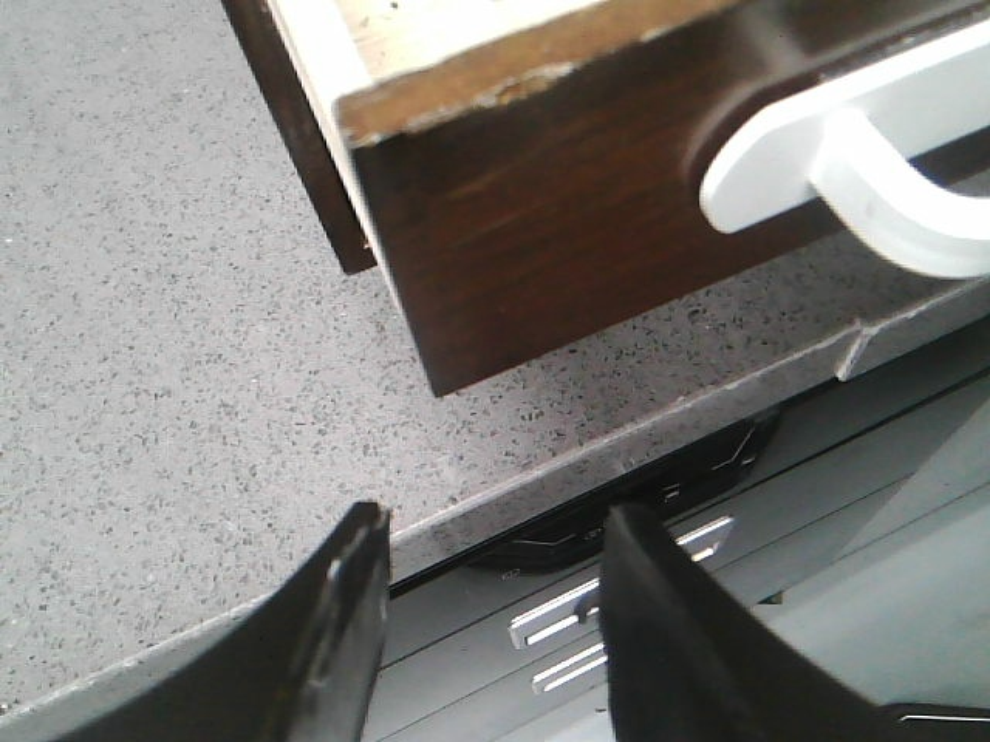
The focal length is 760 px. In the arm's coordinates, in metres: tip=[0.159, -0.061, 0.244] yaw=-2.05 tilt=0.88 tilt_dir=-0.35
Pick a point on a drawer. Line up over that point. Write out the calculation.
Drawer: at (511, 155)
Going straight down, the gripper lands at: (542, 668)
Gap right in the picture ≈ 0.006 m (measured parallel to the ground, though from here the point appears left of the landing spot)
Gap up in the picture ≈ 0.047 m
Picture right, in the arm's axes = (cos(yaw), sin(yaw)) = (cos(-2.05), sin(-2.05)) = (-0.461, -0.887)
Picture up, in the arm's axes = (-sin(yaw), cos(yaw)) = (0.887, -0.461)
Move = gap right · picture right + gap up · picture up = 0.006 · (-0.461, -0.887) + 0.047 · (0.887, -0.461) = (0.039, -0.027) m
Target = tip + move = (0.159, -0.061) + (0.039, -0.027) = (0.198, -0.088) m
Distance to move = √(0.039² + (-0.027)²) = 0.047 m
Lined up to begin with (within 0.02 m)? 0.047 ≥ 0.02, so no
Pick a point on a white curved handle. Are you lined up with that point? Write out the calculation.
White curved handle: at (925, 228)
Going straight down, the gripper lands at: (542, 668)
Gap right in the picture ≈ 0.065 m
Gap up in the picture ≈ 0.042 m
Picture right, in the arm's axes = (cos(yaw), sin(yaw)) = (cos(-2.05), sin(-2.05)) = (-0.461, -0.887)
Picture up, in the arm's axes = (-sin(yaw), cos(yaw)) = (0.887, -0.461)
Move = gap right · picture right + gap up · picture up = 0.065 · (-0.461, -0.887) + 0.042 · (0.887, -0.461) = (0.007, -0.077) m
Target = tip + move = (0.159, -0.061) + (0.007, -0.077) = (0.166, -0.138) m
Distance to move = √(0.007² + (-0.077)²) = 0.077 m
Lined up (within 0.02 m)? 0.077 ≥ 0.02, so no
